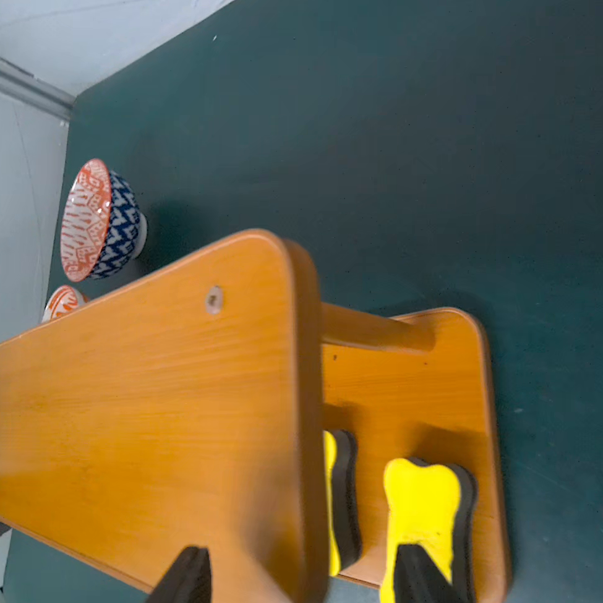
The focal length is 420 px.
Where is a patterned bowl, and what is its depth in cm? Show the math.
Location: (115, 240)
Edges: (103, 162), (103, 277)
Apparent size = 277 - 162 = 115 px
Actual size ≈ 10.9 cm
Distance = focal length * actual size / apparent size = 420 * 10.9 / 115 = 39.8 cm
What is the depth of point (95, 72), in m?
0.576
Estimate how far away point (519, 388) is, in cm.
19.5
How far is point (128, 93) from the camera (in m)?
0.525
